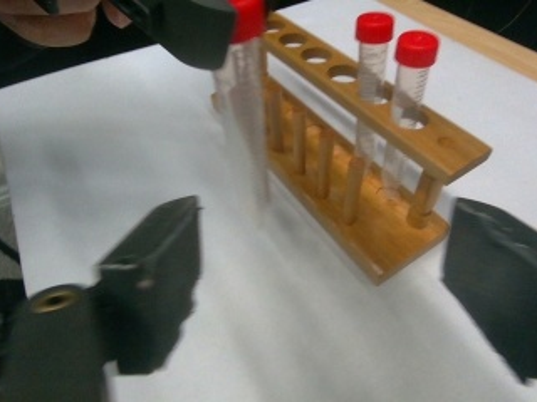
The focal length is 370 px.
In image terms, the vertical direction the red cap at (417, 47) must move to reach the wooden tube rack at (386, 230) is down.
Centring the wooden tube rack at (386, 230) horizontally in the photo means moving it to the left.
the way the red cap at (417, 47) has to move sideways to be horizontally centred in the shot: left.
